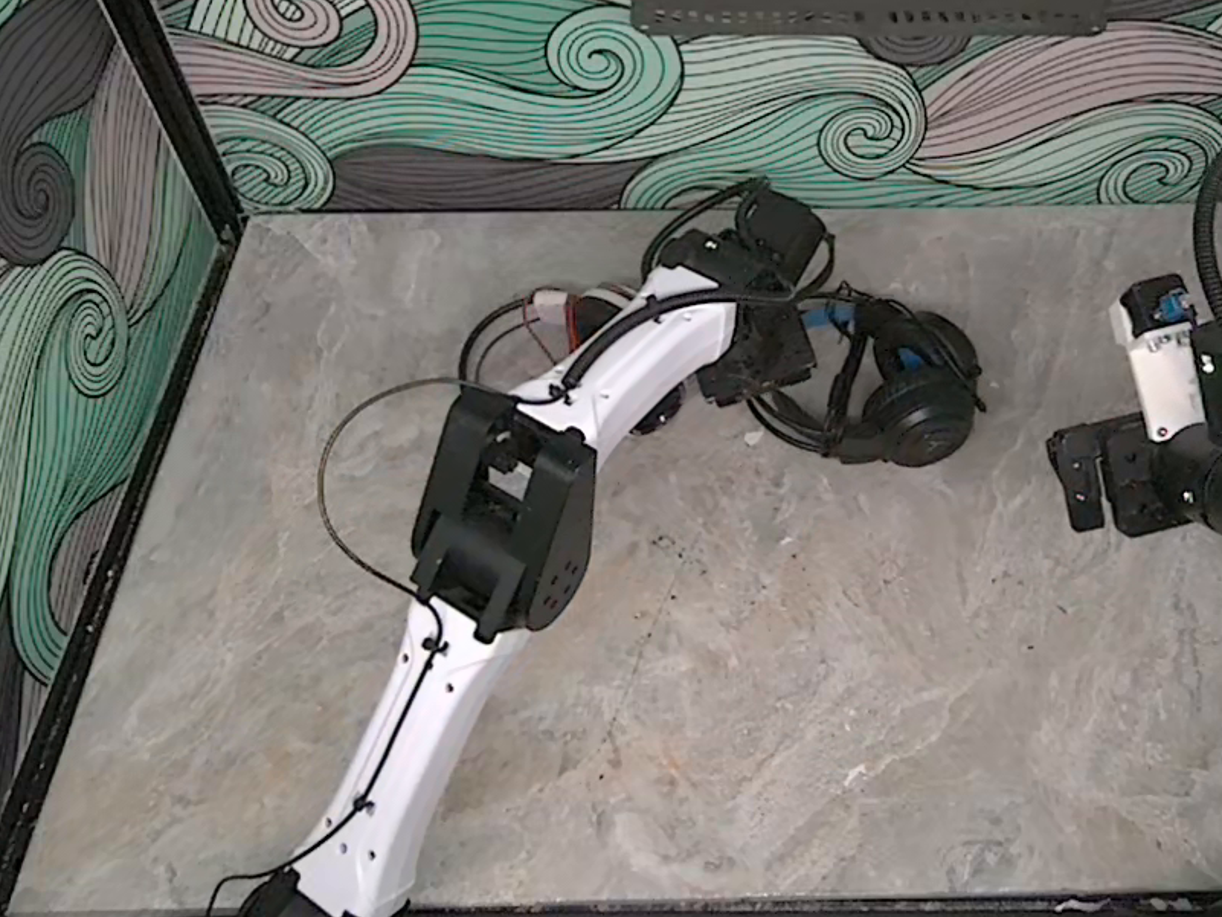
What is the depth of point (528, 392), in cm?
66.0
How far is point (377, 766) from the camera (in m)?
0.650
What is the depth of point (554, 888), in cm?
79.7
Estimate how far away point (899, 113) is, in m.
1.205
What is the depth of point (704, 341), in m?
0.748
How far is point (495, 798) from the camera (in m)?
0.842
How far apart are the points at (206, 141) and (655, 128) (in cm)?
48.7
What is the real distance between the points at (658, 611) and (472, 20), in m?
0.599
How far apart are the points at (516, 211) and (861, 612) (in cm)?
59.2
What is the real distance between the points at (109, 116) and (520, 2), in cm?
40.6
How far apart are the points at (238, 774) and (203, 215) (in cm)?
64.0
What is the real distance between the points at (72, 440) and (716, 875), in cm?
66.9
